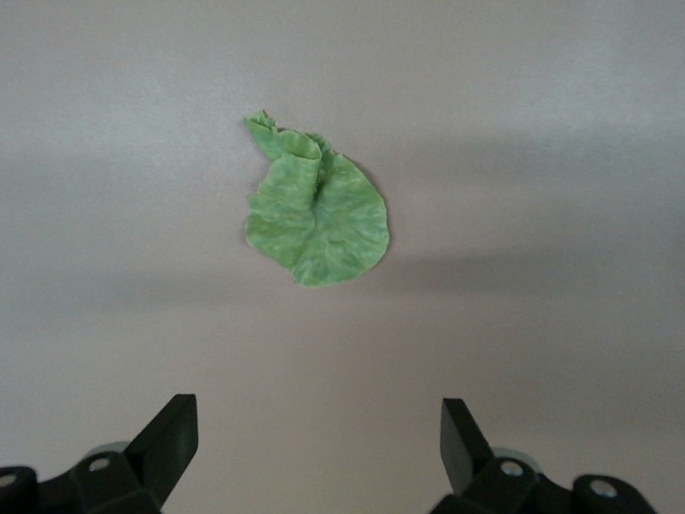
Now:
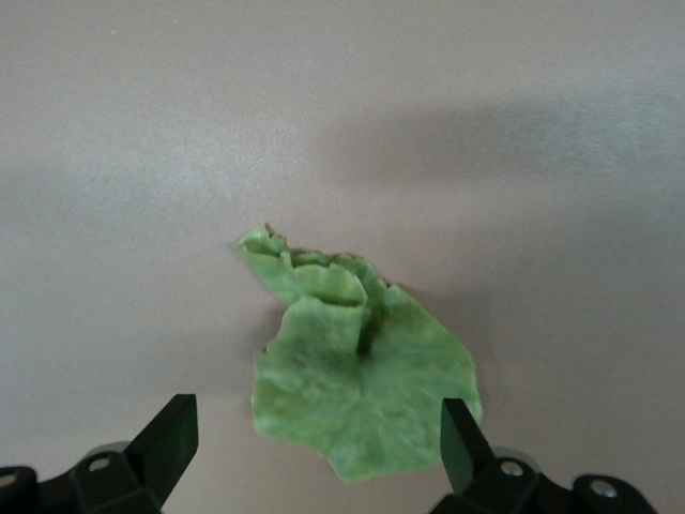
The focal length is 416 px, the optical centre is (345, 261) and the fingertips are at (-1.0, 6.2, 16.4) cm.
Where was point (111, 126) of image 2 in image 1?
[169, 38]
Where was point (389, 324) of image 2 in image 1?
[334, 177]
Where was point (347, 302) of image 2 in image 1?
[309, 158]
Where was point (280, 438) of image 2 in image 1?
[262, 250]
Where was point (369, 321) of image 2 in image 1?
[323, 179]
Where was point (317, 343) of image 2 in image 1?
[290, 185]
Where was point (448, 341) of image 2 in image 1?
[370, 189]
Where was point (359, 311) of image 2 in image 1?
[316, 162]
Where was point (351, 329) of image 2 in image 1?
[311, 174]
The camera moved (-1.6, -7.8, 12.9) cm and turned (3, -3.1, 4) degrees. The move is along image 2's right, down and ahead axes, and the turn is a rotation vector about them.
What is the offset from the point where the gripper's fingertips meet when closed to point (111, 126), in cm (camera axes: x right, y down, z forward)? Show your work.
In image 1: (169, 38)
Lens distortion: small
Corrected for the turn = (169, 38) rotated by (-3, 3.1, -4) degrees = (185, 81)
Disparity in x = 185 - 111 = 74 px
Pixels from centre = 185 - 345 = -160 px
Depth = (focal length * move right - pixels from centre * move ahead) / disparity = (416 * (-1.6) - (-160) * 12.9) / 74 = (-665.6 - (-2064)) / 74 = 1398.4 / 74 = 18.9 cm
Right of the camera: about -10.8 cm
Down from the camera: about -6.2 cm
From the fingertips = (right, down, depth) - fingertips = (-10.8, -6.2, 18.9) - (-1.0, 6.2, 16.4) = (-9.8, -12.4, 2.5) cm
Would closing now pinch that exact spot? no
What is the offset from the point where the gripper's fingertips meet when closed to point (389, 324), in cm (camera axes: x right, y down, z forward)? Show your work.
In image 1: (334, 177)
Lens distortion: small
Corrected for the turn = (334, 177) rotated by (-3, 3.1, -4) degrees = (351, 200)
Disparity in y = 200 - 324 = -124 px
Pixels from centre = 200 - 261 = -61 px
Depth = (focal length * move down - pixels from centre * move ahead) / disparity = (416 * (-7.8) - (-61) * 12.9) / (-124) = (-3244.8 - (-786.9)) / (-124) = -2457.9 / (-124) = 19.8 cm
Right of the camera = (x - centre x) * depth / focal length = (389 - 345) * 19.8 / 416 = 2.1 cm
Down from the camera = (y - centre y) * depth / focal length = (324 - 261) * 19.8 / 416 = 3.0 cm
From the fingertips = (right, down, depth) - fingertips = (2.1, 3.0, 19.8) - (-1.0, 6.2, 16.4) = (3.1, -3.2, 3.4) cm
Would closing now pinch that exact spot? no
